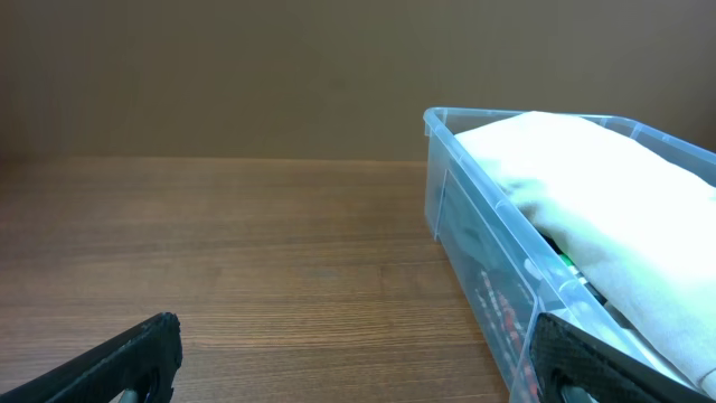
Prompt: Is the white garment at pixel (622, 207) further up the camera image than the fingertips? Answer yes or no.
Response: yes

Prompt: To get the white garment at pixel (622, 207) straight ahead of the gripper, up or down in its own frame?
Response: down

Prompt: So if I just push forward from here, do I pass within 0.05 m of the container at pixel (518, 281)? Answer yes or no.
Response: no

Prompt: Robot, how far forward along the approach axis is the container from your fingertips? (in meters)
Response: 0.111 m

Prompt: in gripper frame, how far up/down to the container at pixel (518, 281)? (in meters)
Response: down: 0.072 m

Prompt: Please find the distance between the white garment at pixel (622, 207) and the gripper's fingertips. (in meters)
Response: 0.255 m

